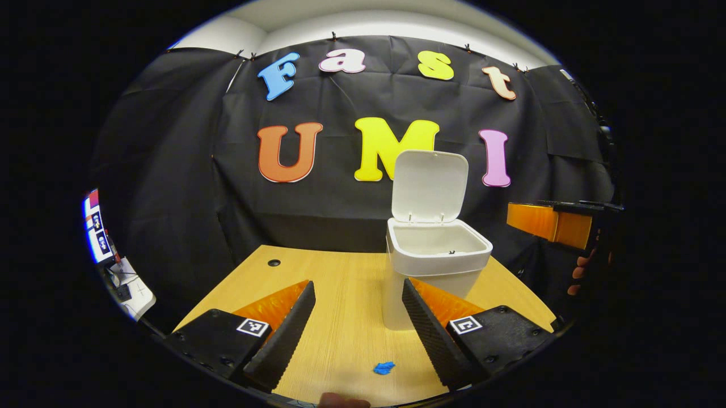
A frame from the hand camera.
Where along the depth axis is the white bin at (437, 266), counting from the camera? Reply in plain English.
Along the camera's viewing axis, the white bin at (437, 266) is 225 millimetres out.
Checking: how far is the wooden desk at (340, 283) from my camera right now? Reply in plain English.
Looking through the camera, the wooden desk at (340, 283) is about 472 millimetres away.
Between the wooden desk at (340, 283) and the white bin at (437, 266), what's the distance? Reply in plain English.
Going straight from the wooden desk at (340, 283) to the white bin at (437, 266) covers 338 millimetres.
